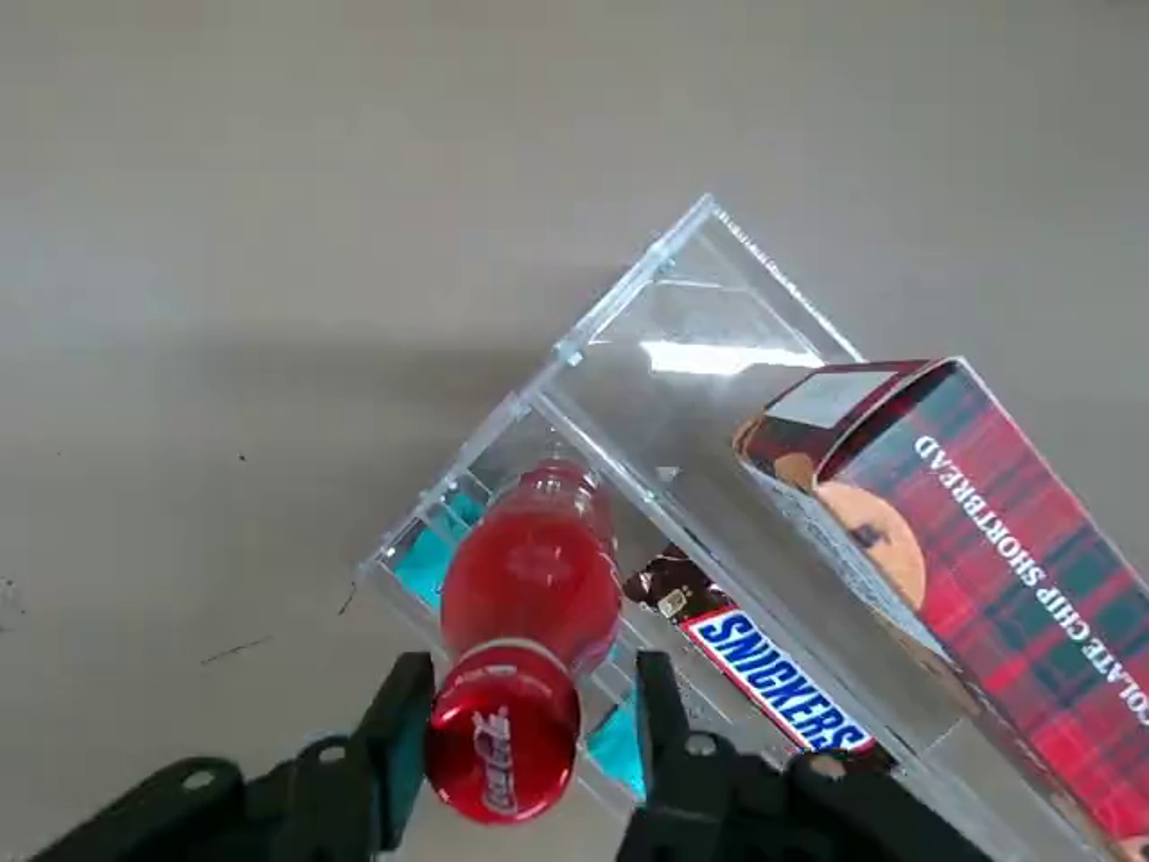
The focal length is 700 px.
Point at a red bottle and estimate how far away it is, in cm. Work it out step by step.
Location: (532, 597)
Endpoints: (443, 620), (601, 660)
Size in pixels = √((601 − 443)² + (660 − 620)²) = 163 px
Real size ≈ 4.1 cm
Distance = focal length × real size ÷ size in pixels = 700 × 4.1 ÷ 163 = 17.6 cm
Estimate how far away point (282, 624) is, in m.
0.396
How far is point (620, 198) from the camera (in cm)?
36.7
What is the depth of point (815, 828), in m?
0.094
